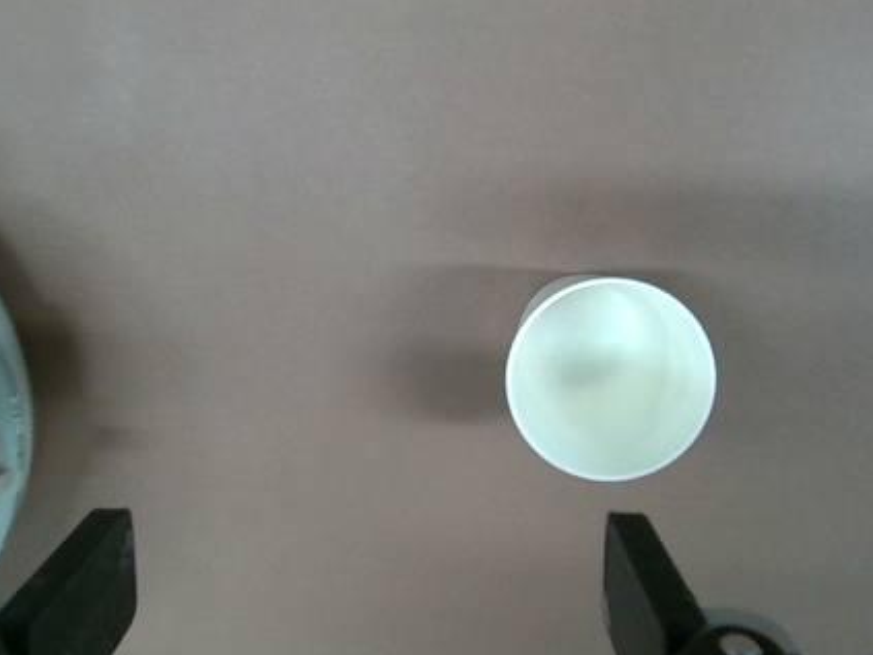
Along the tool axis, the cup sits beyond the tool tip by 21 centimeters.
Relative to the gripper, the cup is on the right.
